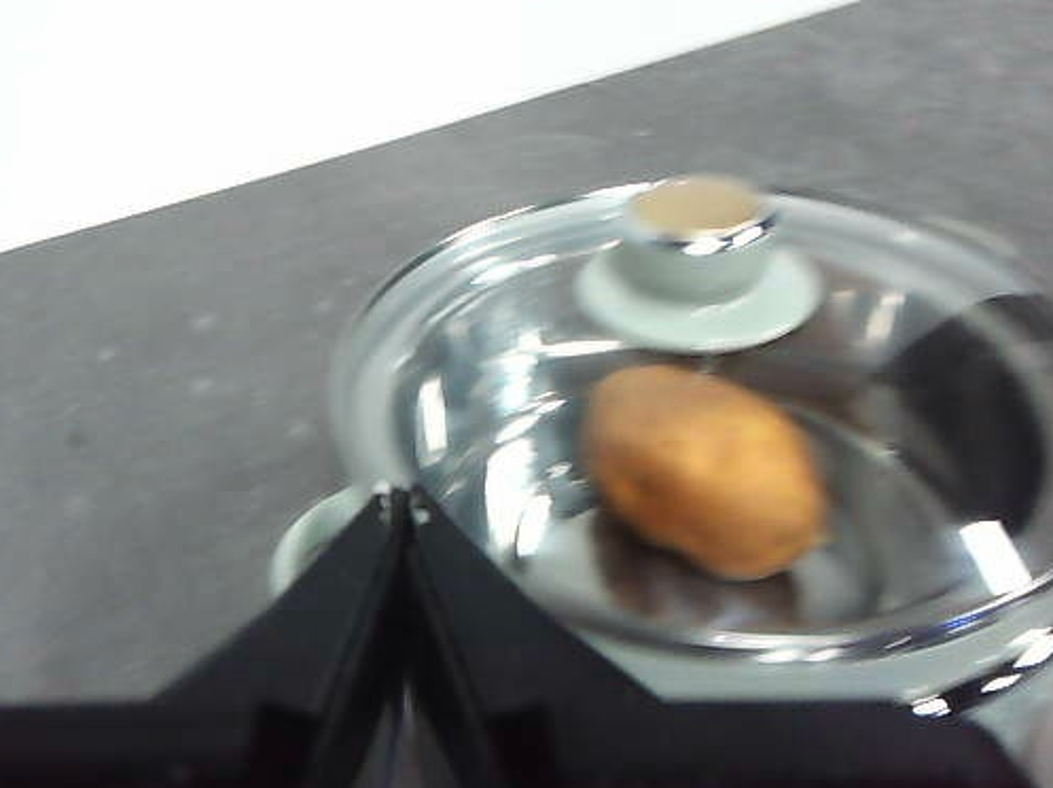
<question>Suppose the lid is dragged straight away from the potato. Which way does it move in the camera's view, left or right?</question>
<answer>right</answer>
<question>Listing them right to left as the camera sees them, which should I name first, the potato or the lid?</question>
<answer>the lid</answer>
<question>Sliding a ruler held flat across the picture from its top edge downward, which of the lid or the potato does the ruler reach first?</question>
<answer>the lid</answer>
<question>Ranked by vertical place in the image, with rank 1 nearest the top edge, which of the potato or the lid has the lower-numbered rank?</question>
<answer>the lid</answer>
